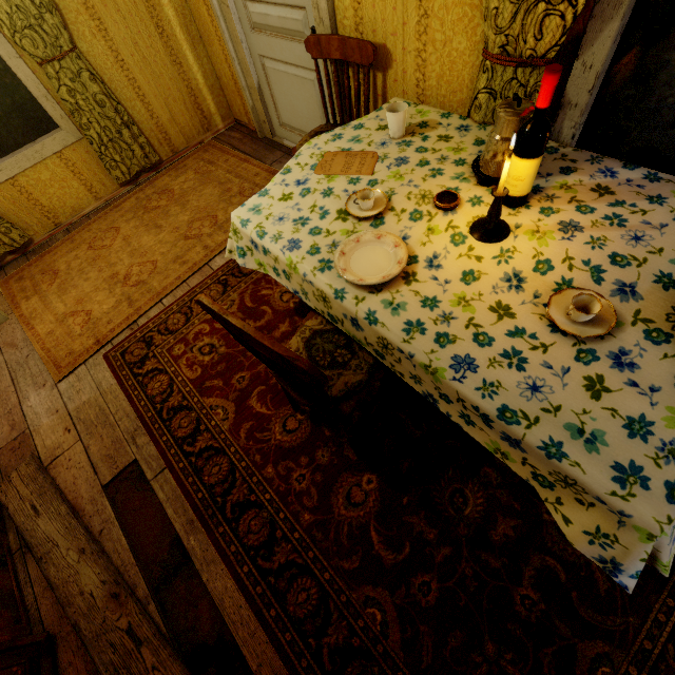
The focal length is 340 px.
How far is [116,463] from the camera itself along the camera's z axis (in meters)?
2.07

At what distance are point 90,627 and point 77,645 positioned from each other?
117 millimetres

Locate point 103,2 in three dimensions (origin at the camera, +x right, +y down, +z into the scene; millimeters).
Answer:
(-1962, -2812, 2834)

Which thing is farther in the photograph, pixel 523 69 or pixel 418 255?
pixel 523 69

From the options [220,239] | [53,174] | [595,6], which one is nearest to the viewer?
[595,6]

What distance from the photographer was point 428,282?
1.29 metres

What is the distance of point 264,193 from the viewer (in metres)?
1.76

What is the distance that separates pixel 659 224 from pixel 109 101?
4.17 metres

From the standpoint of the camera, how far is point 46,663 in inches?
61.0

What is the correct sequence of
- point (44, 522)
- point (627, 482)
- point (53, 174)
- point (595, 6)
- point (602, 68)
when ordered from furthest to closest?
point (53, 174), point (44, 522), point (602, 68), point (595, 6), point (627, 482)

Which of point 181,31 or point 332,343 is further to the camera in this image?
point 181,31

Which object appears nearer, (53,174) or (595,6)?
(595,6)

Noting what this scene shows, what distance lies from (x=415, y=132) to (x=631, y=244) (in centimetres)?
116

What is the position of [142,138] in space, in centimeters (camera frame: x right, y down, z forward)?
(-200, -204, 346)

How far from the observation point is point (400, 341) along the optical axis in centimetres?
119

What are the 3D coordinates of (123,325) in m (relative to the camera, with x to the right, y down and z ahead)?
(-1.67, -0.10, 2.64)

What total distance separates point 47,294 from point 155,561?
2560mm

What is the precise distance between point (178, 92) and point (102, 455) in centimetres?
360

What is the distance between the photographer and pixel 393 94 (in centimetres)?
221

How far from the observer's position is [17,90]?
2.84 m

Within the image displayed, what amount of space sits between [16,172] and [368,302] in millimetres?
3715

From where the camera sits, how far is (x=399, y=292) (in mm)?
1284

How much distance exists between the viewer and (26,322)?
2.86 meters
